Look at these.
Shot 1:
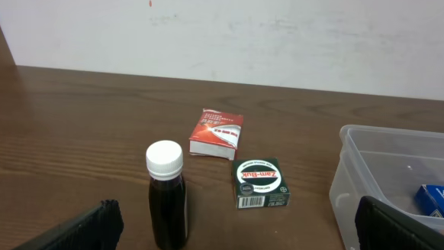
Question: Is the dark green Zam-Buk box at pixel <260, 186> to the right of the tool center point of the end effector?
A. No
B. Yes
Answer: B.

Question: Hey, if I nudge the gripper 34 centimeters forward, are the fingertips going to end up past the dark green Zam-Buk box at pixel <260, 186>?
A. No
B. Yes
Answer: B.

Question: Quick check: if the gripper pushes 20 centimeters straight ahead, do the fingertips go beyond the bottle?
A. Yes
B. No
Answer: A.

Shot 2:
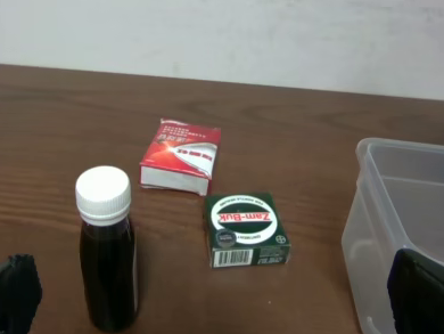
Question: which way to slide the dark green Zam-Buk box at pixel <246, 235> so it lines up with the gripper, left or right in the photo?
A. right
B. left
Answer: B.

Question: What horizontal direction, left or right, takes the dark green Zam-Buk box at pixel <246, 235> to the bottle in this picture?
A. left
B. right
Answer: A.

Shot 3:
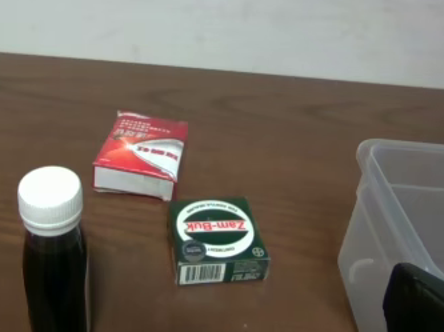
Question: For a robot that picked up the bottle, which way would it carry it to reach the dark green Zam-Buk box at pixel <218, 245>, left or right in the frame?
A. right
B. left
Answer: A.

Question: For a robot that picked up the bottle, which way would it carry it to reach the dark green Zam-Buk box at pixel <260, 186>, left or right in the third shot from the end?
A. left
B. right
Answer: B.

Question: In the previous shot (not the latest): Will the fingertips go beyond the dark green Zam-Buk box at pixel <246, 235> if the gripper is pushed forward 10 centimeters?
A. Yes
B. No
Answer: B.

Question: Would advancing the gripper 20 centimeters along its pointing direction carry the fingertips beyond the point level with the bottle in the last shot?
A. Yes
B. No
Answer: A.

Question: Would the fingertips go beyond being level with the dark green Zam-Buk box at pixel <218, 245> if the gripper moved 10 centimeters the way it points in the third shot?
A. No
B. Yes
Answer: A.

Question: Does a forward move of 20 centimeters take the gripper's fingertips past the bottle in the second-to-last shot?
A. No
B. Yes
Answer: B.

